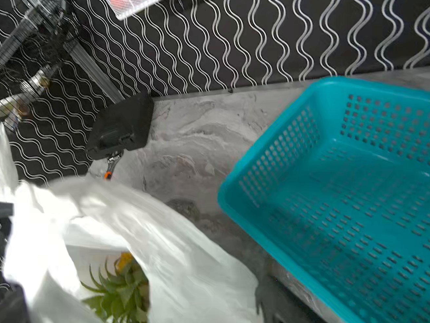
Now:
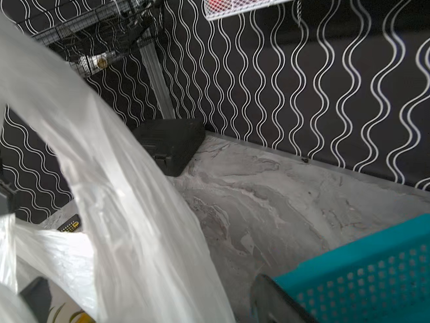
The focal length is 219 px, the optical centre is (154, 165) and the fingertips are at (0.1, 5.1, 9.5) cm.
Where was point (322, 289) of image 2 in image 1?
[249, 174]
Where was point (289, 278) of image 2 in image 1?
[230, 176]
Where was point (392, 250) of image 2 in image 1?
[278, 133]
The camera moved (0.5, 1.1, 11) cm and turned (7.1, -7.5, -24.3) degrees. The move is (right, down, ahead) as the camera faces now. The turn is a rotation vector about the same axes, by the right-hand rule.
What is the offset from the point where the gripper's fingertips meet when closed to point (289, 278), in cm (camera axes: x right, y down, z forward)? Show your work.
Match in image 1: (230, 176)
Lens distortion: small
Without the rotation = (230, 176) rotated by (-7.1, 7.5, 24.3) degrees = (247, 243)
Shift in x = 247 − 289 = -42 px
Pixels from centre = 247 − 154 = 93 px
Depth = (focal length × move right − pixels from centre × move ahead) / shift = (219 × 0.5 − 93 × 11) / (-42) = (109.5 − 1023) / (-42) = -913.5 / (-42) = 21.8 cm
Right of the camera ≈ 13.5 cm
Down from the camera ≈ 10.4 cm
From the fingertips = (right, down, depth) − fingertips = (13.5, 10.4, 21.8) − (0.1, 5.1, 9.5) = (13.4, 5.3, 12.3) cm
Between the fingers? no
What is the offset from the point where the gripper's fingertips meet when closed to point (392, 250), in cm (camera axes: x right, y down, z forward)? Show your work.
Match in image 1: (278, 133)
Lens distortion: small
Without the rotation = (278, 133) rotated by (-7.1, 7.5, 24.3) degrees = (316, 223)
Shift in x = 316 − 392 = -76 px
Pixels from centre = 316 − 154 = 162 px
Depth = (focal length × move right − pixels from centre × move ahead) / shift = (219 × 0.5 − 162 × 11) / (-76) = (109.5 − 1782) / (-76) = -1672.5 / (-76) = 22.0 cm
Right of the camera ≈ 23.9 cm
Down from the camera ≈ 8.0 cm
From the fingertips = (right, down, depth) − fingertips = (23.9, 8.0, 22.0) − (0.1, 5.1, 9.5) = (23.8, 2.9, 12.5) cm
Between the fingers? no
